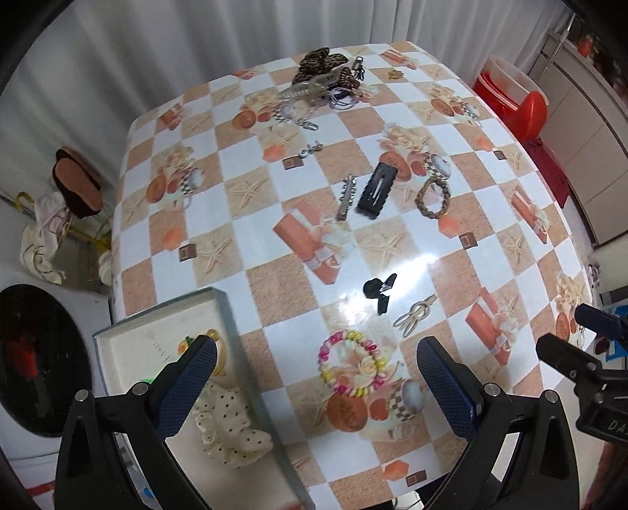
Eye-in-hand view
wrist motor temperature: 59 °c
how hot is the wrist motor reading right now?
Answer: 59 °c
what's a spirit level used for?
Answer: it's used to check whether a surface is perfectly horizontal or vertical.
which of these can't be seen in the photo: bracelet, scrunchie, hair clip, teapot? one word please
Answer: teapot
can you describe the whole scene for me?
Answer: a table with a checkered, patterned cover has hair clips, bracelets and other small accessories spread over it. a shallow tray at the lower left holds a spotted scrunchie, and black gripper jaws reach in from the bottom. there are pale curtains behind the table and a red container off to the right.
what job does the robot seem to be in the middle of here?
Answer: sorting hair accessories into a tray
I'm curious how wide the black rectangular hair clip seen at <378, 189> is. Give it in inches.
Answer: Around 1 inch, I'd say.
